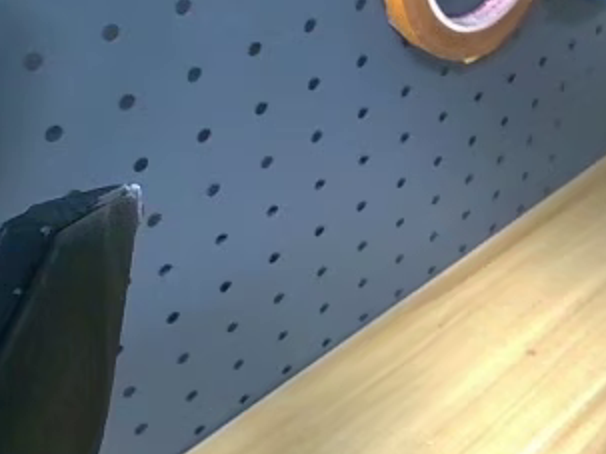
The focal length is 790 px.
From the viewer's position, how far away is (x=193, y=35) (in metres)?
0.243

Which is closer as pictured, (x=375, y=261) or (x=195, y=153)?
(x=195, y=153)

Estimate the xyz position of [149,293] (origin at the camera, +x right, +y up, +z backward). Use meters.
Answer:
(-0.054, -0.023, -0.286)

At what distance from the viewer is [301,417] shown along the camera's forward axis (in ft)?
1.171

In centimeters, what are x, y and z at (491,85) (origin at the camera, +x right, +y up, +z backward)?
(8.8, 6.7, -36.2)

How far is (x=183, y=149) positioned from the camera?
0.263 meters

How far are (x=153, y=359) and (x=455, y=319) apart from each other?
159 mm

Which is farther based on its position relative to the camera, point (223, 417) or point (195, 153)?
point (223, 417)

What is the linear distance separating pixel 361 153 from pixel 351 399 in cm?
11.4

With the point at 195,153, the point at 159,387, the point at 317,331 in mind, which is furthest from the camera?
the point at 317,331

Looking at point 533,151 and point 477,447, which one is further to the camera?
point 533,151

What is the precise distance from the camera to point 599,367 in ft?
1.220

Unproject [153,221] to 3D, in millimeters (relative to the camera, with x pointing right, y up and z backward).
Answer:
(-50, 2, -270)

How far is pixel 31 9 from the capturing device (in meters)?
0.206

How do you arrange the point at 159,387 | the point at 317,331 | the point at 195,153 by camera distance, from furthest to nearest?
1. the point at 317,331
2. the point at 159,387
3. the point at 195,153

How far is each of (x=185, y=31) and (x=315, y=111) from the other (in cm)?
7.0

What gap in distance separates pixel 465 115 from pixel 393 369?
12.3cm

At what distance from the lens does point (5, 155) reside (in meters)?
0.222

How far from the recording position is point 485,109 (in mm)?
369

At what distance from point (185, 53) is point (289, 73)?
4.6 centimetres

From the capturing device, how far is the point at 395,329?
39.0 centimetres

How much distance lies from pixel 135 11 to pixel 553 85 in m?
0.248

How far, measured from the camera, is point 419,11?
29.0cm
